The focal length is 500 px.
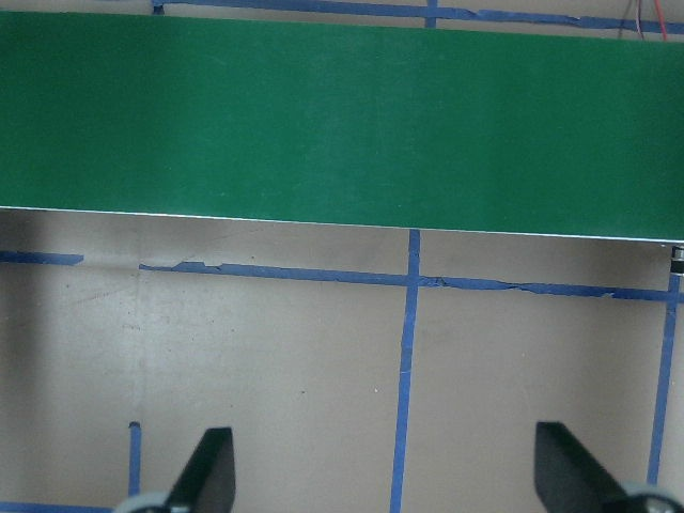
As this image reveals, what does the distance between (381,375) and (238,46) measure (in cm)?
30.4

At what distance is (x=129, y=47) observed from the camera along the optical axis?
0.378 m

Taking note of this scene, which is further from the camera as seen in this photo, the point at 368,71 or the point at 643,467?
the point at 643,467

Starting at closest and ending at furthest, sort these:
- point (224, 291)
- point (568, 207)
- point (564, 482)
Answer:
point (564, 482) < point (568, 207) < point (224, 291)

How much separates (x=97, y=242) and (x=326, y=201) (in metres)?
0.226

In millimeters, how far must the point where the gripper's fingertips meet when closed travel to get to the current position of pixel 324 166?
254

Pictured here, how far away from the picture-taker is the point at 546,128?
0.374 meters

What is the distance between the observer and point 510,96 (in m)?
0.373

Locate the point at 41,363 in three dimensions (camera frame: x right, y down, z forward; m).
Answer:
(-0.283, 0.100, 0.462)

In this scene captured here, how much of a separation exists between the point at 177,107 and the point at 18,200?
0.464 ft

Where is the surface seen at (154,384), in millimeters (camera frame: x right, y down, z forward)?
(-177, 119, 463)

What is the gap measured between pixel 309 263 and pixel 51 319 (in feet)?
0.802

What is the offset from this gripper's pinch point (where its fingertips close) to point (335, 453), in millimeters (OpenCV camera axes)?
(-20, 127, 306)

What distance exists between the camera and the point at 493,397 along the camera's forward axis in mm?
460

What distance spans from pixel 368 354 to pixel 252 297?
118 mm

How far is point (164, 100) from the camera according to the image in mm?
379

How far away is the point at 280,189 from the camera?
37.9cm

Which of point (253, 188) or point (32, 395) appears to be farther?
point (32, 395)

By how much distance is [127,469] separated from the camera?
0.469 meters

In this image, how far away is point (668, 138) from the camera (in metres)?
0.372

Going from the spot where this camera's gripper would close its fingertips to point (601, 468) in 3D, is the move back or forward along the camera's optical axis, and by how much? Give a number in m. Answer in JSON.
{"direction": "back", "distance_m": 0.042}

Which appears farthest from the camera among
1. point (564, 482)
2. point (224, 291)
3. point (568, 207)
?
point (224, 291)

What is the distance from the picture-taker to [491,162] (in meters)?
0.376

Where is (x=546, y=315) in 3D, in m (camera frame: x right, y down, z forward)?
(0.184, 0.054, 0.453)

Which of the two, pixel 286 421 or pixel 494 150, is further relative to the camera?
pixel 286 421

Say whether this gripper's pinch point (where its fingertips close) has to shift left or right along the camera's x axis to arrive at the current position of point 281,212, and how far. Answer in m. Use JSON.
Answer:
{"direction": "left", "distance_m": 0.060}

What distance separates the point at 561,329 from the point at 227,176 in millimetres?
324
